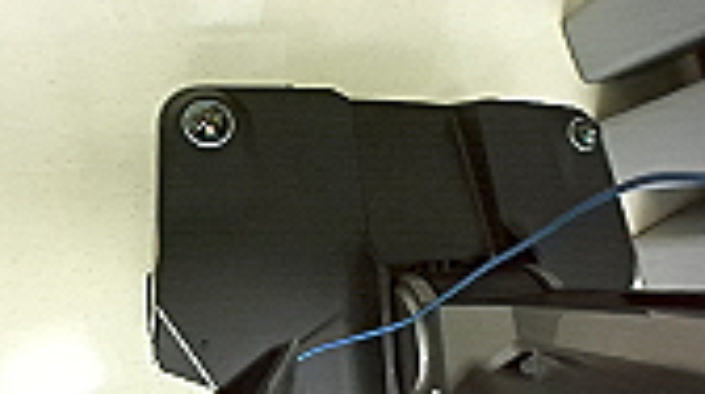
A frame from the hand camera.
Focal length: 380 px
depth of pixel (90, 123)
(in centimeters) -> I'd say 66 centimeters.
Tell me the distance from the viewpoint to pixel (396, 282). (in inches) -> Around 15 inches.
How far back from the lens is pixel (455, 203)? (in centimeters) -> I'd say 53 centimeters.
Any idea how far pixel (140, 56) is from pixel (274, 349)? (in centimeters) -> Roughly 74 centimeters in a straight line.
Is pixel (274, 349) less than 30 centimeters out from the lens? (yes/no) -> yes
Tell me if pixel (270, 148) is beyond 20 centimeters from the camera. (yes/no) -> yes
